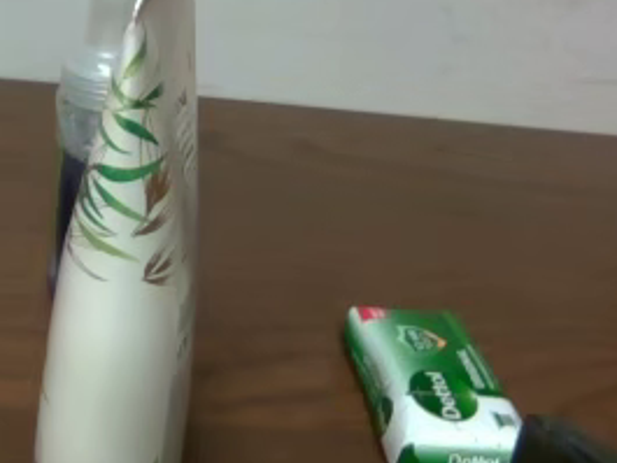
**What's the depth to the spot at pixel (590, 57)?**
67.7 centimeters

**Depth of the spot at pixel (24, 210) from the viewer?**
42.7 centimeters

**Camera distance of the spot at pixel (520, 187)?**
59.7 centimeters

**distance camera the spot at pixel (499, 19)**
64.1 centimeters

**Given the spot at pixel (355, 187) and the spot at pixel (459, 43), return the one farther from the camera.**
The spot at pixel (459, 43)

